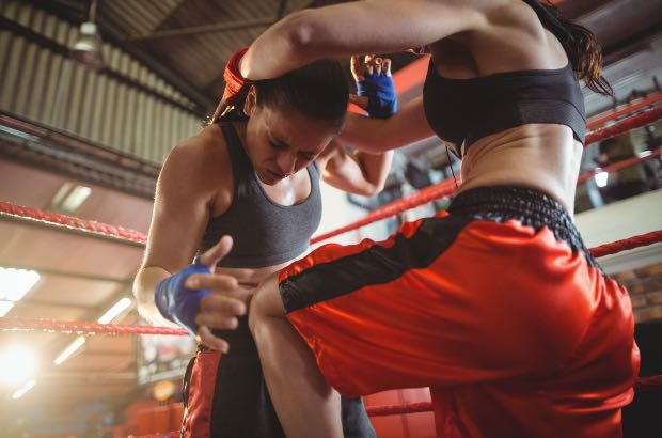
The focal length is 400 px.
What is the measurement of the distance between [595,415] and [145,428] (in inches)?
293

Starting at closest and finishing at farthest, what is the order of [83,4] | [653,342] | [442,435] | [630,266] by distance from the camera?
[442,435] < [653,342] < [630,266] < [83,4]

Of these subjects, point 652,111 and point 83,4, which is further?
point 83,4

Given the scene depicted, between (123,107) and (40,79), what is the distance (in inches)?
38.6

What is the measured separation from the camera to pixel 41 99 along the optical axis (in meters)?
4.79

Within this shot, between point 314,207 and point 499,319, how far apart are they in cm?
81

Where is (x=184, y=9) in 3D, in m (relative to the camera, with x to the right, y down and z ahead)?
(-1.90, -2.71, 5.24)

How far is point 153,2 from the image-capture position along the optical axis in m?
5.20

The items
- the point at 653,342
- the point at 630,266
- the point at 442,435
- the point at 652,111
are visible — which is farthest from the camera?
the point at 630,266

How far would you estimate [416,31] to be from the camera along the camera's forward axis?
0.73m

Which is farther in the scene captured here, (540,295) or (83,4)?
(83,4)

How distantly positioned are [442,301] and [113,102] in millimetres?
6083

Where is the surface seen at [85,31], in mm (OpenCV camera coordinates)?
(-2650, -2027, 4379)

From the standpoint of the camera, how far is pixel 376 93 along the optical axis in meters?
1.40

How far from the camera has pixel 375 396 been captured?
137 inches

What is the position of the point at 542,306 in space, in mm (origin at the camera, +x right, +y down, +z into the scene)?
(300, 123, 573)

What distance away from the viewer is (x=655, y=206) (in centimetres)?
379

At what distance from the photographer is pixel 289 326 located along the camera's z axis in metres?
0.77

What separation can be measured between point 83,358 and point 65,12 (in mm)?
5918

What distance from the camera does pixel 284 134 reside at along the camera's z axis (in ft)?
3.47

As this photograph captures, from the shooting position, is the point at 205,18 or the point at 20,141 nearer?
the point at 20,141

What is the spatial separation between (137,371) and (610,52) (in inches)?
353

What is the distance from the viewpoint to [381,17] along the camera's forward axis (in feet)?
2.39
